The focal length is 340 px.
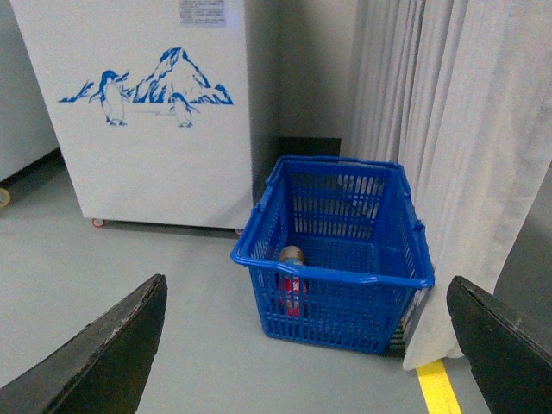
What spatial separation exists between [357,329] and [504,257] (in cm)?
28.7

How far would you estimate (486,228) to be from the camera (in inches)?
18.38

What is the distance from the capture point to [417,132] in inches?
25.87

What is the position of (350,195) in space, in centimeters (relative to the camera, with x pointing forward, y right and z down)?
(90.6, 19.6, -4.2)

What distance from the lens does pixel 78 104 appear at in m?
0.80

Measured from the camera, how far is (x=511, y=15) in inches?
14.13

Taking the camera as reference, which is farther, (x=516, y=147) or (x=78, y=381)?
(x=516, y=147)

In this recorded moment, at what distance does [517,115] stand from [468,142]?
61 millimetres

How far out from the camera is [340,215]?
934mm

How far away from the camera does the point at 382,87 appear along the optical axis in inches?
37.17

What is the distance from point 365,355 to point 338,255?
27.7cm

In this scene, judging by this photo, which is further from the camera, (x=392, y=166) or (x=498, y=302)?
(x=392, y=166)

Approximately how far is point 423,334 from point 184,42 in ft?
2.40

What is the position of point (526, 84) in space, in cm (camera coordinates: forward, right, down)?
(37.4, 27.5, -13.9)

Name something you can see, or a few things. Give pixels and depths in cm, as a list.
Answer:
- fridge [156,129]: 81.2 cm

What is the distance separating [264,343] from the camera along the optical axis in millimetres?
708

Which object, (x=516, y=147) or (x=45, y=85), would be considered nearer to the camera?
(x=516, y=147)

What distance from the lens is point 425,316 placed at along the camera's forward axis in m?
0.59
